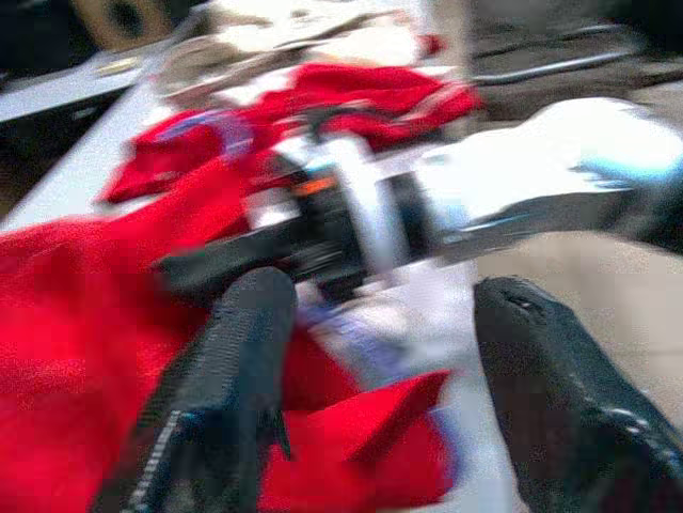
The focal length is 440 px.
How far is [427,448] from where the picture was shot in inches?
7.34

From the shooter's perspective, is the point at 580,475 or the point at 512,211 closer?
the point at 580,475

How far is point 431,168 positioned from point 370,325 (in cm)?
16.0

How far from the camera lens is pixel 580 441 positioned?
0.059 meters

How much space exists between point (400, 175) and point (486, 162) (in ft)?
0.132

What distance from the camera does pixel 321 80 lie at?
571 millimetres

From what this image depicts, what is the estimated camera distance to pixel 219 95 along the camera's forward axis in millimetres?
638

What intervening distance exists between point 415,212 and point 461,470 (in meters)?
0.152

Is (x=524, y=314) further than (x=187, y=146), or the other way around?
(x=187, y=146)

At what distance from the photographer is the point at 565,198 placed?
19.1 cm

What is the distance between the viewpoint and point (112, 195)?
1.853 feet

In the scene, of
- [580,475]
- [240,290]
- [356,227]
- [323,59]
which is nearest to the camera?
[580,475]

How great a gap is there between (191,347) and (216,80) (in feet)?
2.134

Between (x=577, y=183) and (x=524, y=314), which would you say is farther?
(x=577, y=183)

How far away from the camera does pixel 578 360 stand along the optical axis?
65 millimetres

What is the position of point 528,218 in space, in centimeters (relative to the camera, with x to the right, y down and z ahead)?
(8.3, -1.7, 19.5)

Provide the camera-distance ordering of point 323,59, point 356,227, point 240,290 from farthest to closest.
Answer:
point 323,59
point 356,227
point 240,290

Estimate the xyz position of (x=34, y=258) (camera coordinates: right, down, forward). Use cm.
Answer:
(-14.7, 0.0, 20.6)

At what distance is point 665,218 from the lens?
0.194 metres

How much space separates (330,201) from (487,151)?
3.19 inches

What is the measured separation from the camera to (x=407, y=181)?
204 mm

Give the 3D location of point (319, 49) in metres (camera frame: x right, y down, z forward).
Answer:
(-0.035, -0.311, 0.650)

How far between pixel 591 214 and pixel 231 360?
194mm
